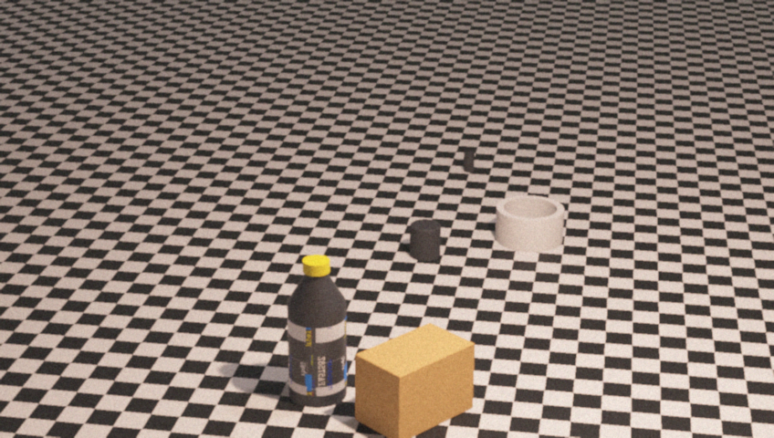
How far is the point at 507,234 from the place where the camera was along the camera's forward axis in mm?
2035

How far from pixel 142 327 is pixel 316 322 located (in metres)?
0.319

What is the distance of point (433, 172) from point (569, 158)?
0.782 ft

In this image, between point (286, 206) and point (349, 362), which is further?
point (286, 206)

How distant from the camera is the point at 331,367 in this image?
63.30 inches

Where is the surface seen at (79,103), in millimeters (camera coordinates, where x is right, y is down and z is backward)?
(-561, -211, -2641)

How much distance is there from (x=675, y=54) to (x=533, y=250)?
3.587ft

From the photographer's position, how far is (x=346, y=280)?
1.937 metres

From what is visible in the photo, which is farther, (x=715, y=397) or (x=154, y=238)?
(x=154, y=238)

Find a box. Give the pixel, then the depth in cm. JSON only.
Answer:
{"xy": [413, 381], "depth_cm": 153.9}

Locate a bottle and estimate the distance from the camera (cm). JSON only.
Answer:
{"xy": [317, 338], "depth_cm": 158.9}

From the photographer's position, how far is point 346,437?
5.129 feet

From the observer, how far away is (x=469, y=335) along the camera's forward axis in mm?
1790

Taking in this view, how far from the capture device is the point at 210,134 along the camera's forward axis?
2486mm

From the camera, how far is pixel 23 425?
1.581 meters

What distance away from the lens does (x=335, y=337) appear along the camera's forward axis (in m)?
1.597

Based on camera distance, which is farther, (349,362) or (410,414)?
(349,362)

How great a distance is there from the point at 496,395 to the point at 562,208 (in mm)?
474

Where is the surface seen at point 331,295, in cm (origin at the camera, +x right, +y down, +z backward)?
(-6.1, 8.4, -158.8)
